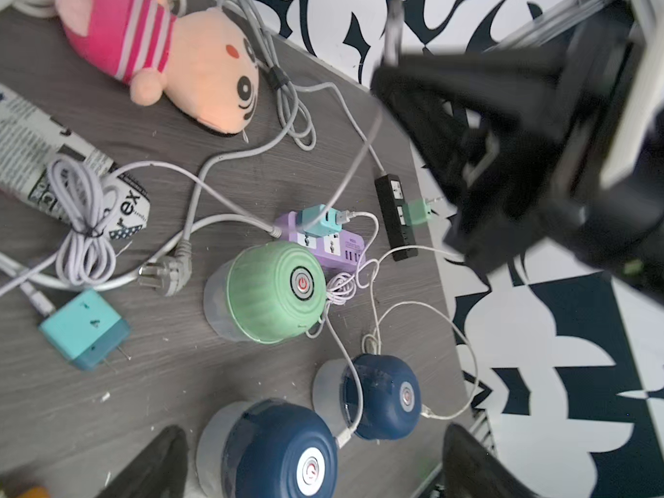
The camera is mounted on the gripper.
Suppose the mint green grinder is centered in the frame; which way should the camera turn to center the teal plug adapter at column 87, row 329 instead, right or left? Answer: left
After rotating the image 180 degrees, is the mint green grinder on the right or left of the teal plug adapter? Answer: left
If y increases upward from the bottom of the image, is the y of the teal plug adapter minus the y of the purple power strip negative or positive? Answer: negative
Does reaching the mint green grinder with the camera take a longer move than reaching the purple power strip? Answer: no
